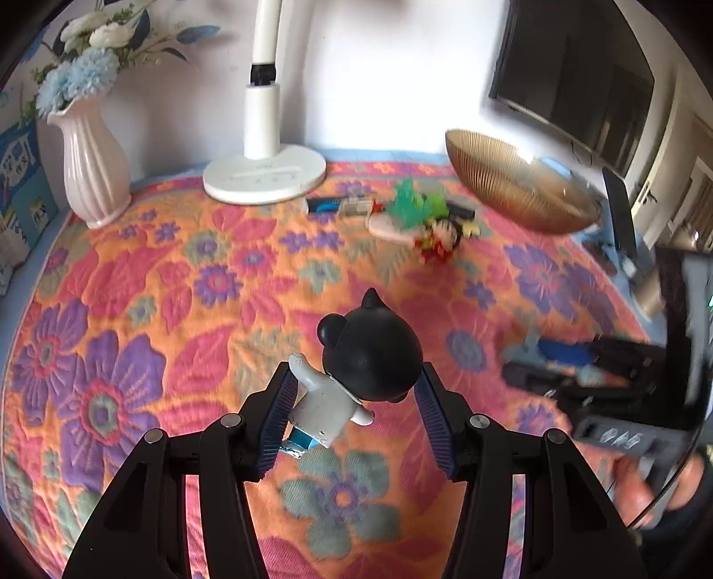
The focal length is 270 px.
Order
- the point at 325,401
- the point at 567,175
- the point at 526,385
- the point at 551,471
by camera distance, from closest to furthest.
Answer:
the point at 551,471
the point at 325,401
the point at 526,385
the point at 567,175

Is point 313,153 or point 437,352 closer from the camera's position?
point 437,352

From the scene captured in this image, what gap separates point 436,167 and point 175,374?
43.7cm

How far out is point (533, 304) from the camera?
220 mm

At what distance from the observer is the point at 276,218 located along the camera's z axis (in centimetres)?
24.9

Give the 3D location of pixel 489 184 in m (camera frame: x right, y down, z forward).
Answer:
(0.157, -0.131, 0.269)

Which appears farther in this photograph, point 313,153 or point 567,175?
point 567,175

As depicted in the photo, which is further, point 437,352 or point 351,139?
point 351,139

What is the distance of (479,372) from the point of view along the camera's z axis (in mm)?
167

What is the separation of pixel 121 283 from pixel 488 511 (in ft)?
0.875

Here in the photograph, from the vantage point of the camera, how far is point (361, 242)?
23.9 centimetres

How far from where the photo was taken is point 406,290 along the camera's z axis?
20.9 centimetres

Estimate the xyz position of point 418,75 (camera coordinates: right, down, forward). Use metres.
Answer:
(0.112, -0.384, 0.346)

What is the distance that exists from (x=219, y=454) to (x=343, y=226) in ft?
0.738

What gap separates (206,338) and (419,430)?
0.142 meters

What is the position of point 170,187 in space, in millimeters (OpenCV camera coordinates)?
(-232, -140, 270)

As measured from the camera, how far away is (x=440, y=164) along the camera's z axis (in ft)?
1.344

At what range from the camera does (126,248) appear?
0.642ft

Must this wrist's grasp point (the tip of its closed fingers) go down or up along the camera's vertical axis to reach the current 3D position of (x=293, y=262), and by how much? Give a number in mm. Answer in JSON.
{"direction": "up", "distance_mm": 62}

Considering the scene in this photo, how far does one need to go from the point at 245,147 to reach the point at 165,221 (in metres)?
0.147

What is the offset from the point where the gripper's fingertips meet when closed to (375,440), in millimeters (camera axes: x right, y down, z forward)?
(12, 42, 2)

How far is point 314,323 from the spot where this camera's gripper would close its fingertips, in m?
0.056

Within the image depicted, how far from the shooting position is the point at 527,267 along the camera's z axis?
0.838 ft

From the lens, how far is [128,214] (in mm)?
231

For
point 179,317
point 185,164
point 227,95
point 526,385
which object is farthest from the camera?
point 185,164

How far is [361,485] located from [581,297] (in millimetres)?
309

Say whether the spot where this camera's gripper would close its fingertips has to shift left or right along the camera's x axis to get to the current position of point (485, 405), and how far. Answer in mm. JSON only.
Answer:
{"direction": "right", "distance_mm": 85}
